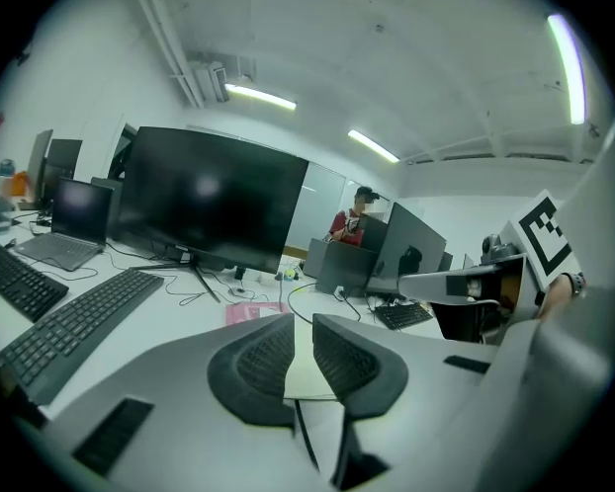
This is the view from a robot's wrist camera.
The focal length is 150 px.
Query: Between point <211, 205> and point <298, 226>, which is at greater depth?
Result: point <298, 226>
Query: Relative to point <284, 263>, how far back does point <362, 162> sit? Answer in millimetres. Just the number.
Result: 2380
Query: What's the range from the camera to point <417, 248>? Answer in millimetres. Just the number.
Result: 646
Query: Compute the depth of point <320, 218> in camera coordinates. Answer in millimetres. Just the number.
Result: 3352
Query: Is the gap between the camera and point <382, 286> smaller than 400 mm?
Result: no
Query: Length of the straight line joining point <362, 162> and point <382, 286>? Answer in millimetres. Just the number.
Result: 3777
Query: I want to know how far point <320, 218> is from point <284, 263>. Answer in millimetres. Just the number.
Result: 2494
